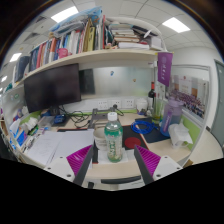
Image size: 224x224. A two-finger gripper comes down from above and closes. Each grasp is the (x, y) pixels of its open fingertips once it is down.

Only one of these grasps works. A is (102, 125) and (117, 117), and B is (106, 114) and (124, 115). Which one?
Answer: A

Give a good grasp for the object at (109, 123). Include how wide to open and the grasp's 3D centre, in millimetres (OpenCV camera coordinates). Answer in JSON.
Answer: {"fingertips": [[104, 124], [122, 123]], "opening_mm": 57, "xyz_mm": [4, 39, 267]}

